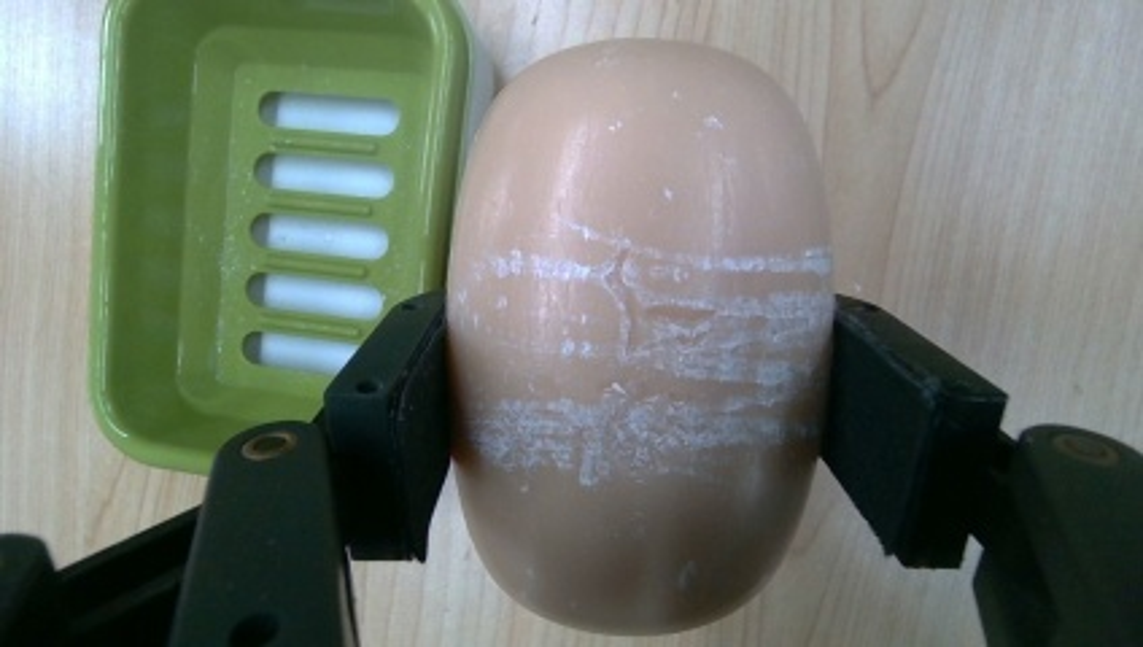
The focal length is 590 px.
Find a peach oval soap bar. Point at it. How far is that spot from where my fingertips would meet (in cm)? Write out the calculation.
Where the fingertips would meet: at (624, 357), depth ≈ 11.2 cm
Peach oval soap bar: at (634, 203), depth ≈ 7.4 cm
Forward = object depth − fingertip depth = 7.4 − 11.2 = -3.8 cm
Right of the fingertips ≈ -0.2 cm
Down from the fingertips ≈ -2.2 cm
Total distance = √(forward² + right² + down²) = √((-3.8)² + (-0.2)² + (-2.2)²) = 4.4 cm
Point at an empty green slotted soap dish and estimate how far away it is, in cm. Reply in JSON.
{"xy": [270, 203], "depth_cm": 16.0}
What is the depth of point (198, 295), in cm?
16.2
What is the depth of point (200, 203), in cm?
16.0
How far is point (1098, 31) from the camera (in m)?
0.147
